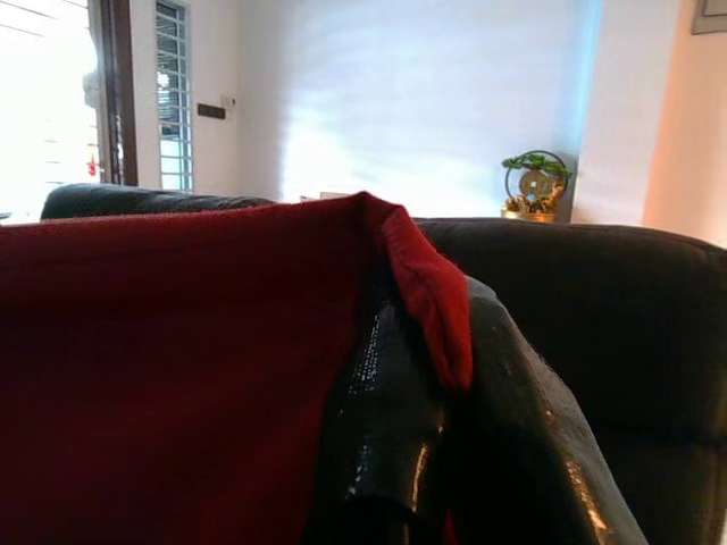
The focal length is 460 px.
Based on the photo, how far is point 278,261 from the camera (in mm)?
90

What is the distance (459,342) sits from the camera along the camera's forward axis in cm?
5.8

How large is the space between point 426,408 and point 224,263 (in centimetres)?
5.3

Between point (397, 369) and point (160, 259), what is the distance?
0.174 ft

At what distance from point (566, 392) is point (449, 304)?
0.061 feet

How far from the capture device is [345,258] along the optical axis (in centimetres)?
9.0

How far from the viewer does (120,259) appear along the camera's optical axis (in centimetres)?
8.3

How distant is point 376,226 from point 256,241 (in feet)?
0.077

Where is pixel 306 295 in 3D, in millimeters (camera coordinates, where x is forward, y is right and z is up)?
(92, -12, -6)

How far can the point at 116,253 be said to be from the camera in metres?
0.082

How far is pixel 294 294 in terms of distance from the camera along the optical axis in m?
0.092

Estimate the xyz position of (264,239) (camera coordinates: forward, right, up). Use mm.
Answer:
(89, -19, 5)

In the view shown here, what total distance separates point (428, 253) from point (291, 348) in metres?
0.037

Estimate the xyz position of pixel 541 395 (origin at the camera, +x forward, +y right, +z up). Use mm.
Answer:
(55, 21, -15)

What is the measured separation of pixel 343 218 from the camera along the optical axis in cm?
8.9

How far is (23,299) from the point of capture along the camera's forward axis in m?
0.096

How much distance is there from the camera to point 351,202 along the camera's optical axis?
0.290 feet
